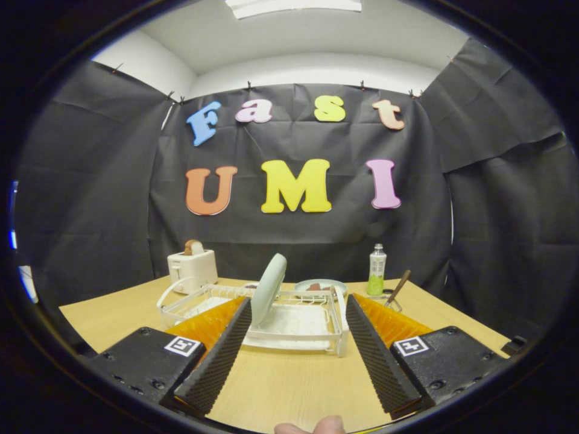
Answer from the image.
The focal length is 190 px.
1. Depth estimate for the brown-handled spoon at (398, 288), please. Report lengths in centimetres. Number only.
37.8
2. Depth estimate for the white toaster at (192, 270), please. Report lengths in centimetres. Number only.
62.0
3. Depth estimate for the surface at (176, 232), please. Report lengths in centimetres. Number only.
98.4
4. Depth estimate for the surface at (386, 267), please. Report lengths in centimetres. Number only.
91.2
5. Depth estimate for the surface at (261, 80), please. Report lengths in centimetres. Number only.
108.8
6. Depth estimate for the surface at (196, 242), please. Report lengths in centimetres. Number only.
75.0
